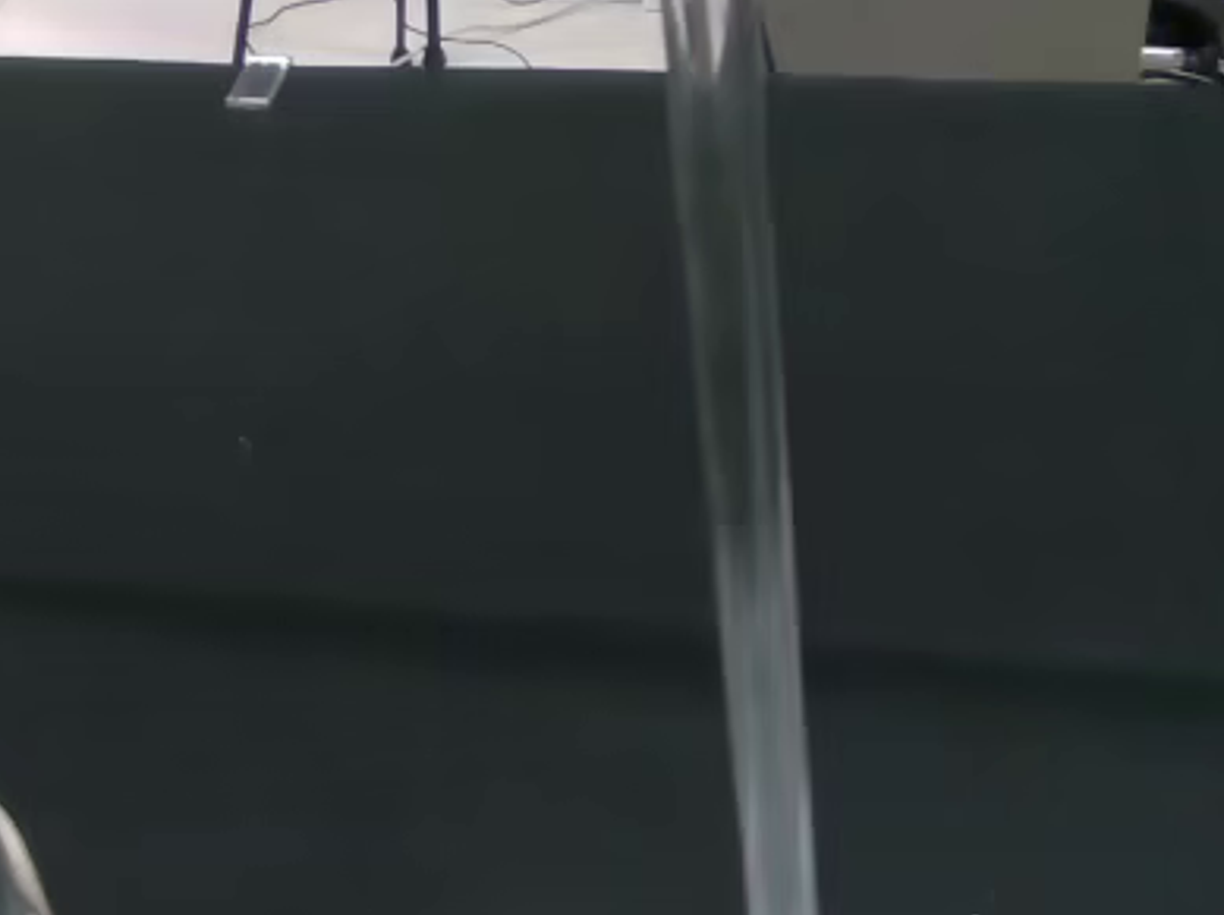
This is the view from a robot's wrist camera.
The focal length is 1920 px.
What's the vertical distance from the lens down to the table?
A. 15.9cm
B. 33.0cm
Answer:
B.
